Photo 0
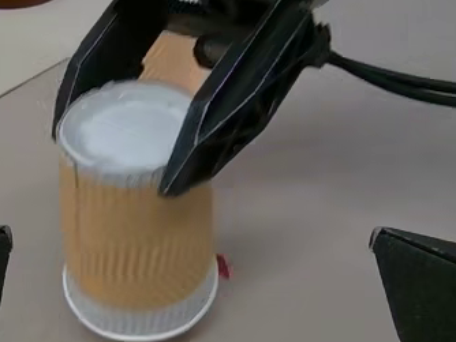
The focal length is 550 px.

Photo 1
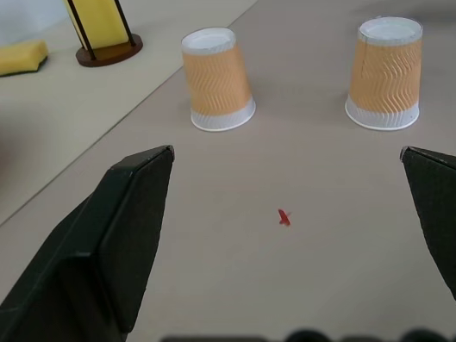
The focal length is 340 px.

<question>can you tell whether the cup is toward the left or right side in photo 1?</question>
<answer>right</answer>
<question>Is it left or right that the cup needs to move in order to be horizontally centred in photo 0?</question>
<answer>right</answer>
